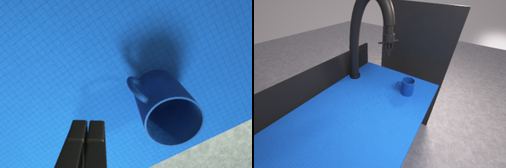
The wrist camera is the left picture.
Operator: What advance is still needed to bring the fingertips level with the mug seen at (169, 114)?
Robot: 0.239 m
Operator: am i left of the mug seen at (169, 114)
(yes/no)
Robot: Yes
